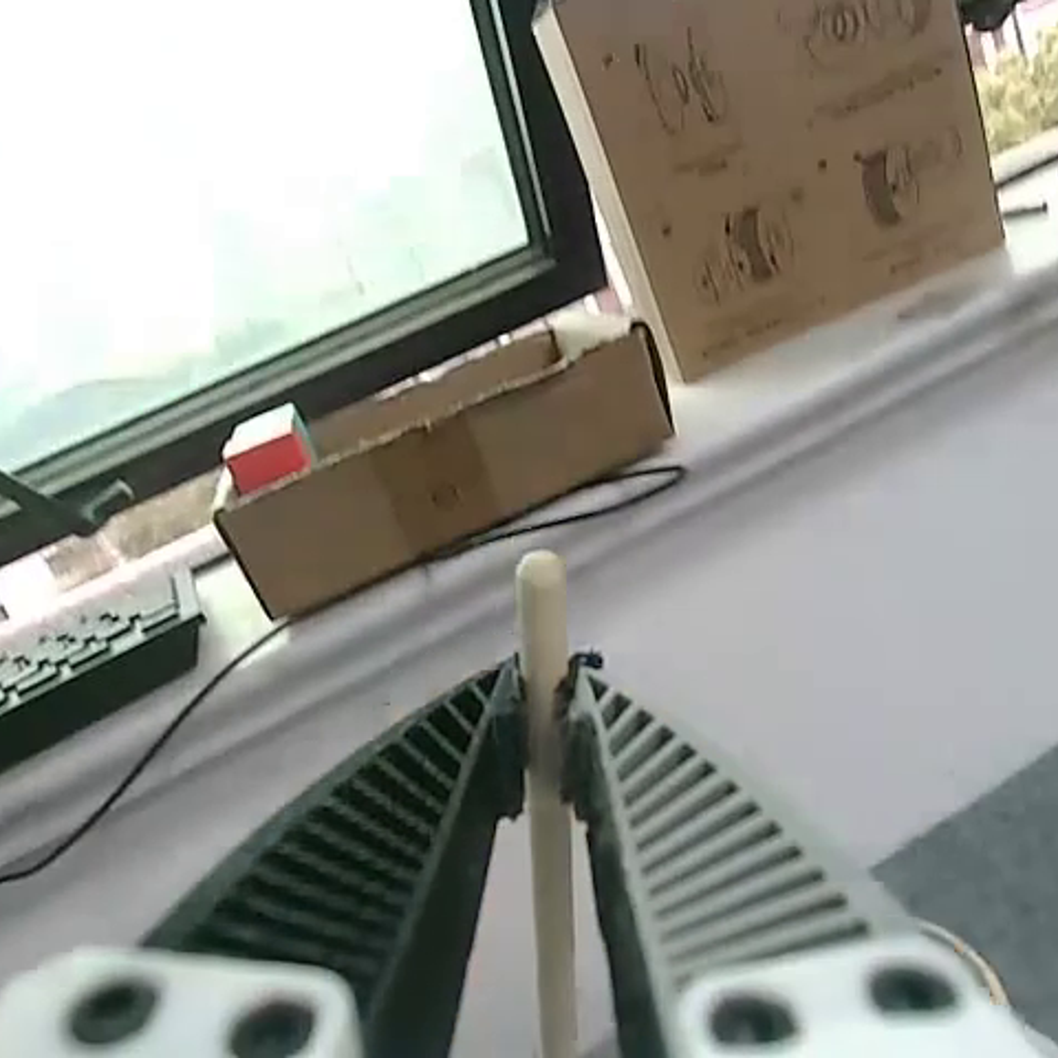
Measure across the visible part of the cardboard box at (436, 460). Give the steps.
Physical size ≈ 18.1 cm
Edges: (234, 552), (657, 360)
Size in pixels = √((657 - 234)² + (552 - 360)²) = 465 px
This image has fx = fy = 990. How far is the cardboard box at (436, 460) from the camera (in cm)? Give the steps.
Depth = focal length · physical size / size in pixels = 990 · 18.1 / 465 = 38.5 cm
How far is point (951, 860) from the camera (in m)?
0.528
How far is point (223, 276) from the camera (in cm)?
70.7
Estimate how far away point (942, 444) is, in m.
0.498
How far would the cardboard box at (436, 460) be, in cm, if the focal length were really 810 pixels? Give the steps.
Depth = focal length · physical size / size in pixels = 810 · 18.1 / 465 = 31.5 cm
